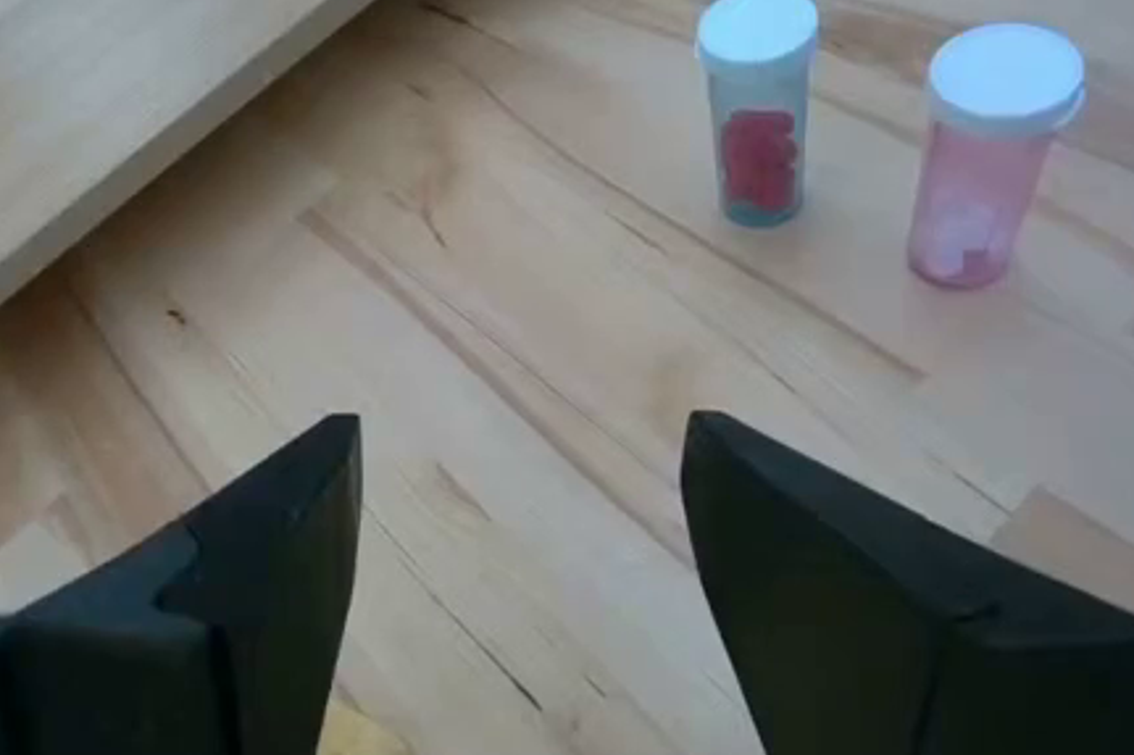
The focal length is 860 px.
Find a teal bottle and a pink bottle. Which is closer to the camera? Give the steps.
Teal bottle: at (753, 101), depth ≈ 20.2 cm
Pink bottle: at (990, 151), depth ≈ 17.4 cm
Depths: 17.4 < 20.2
Answer: pink bottle
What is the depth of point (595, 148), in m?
0.276
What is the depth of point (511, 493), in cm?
22.0
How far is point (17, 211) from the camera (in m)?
0.275
